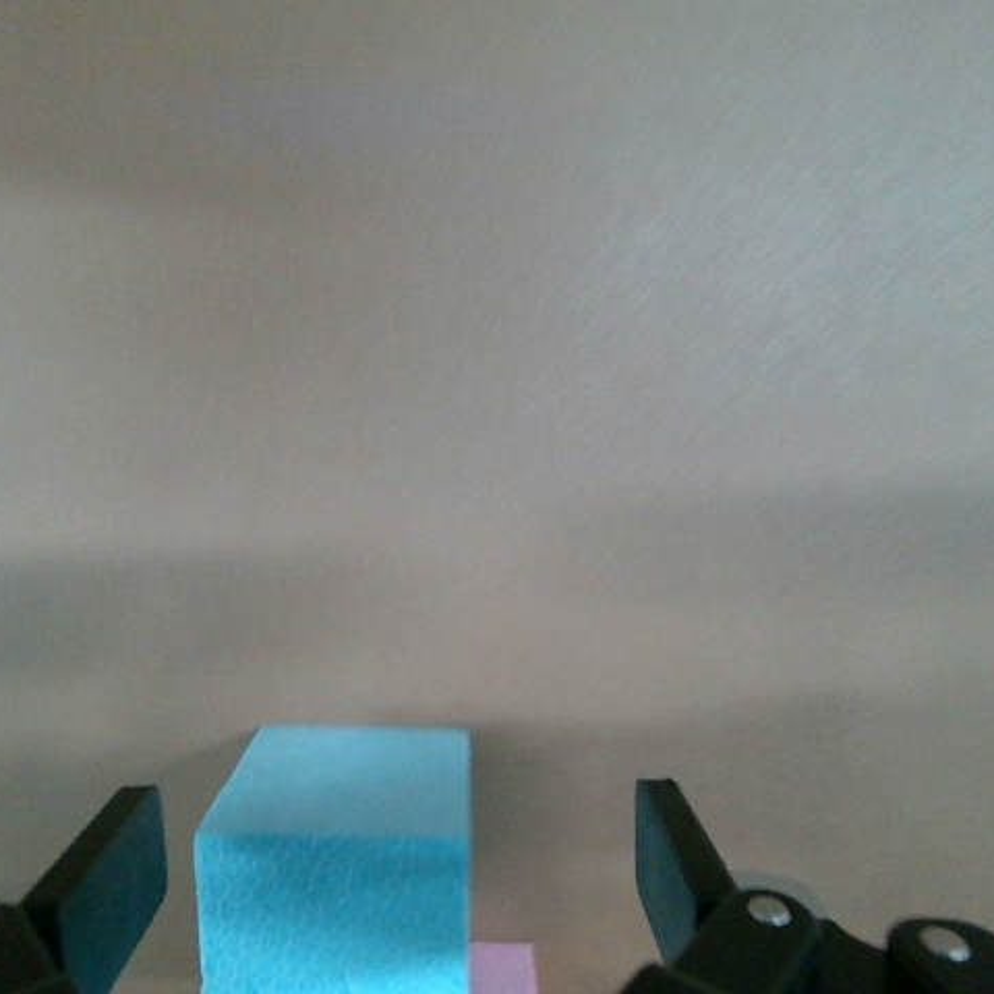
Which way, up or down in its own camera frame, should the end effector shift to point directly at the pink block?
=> Down
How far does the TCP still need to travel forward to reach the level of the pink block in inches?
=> Roughly 2.1 in
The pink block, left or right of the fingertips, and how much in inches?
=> Right: 0.9 in
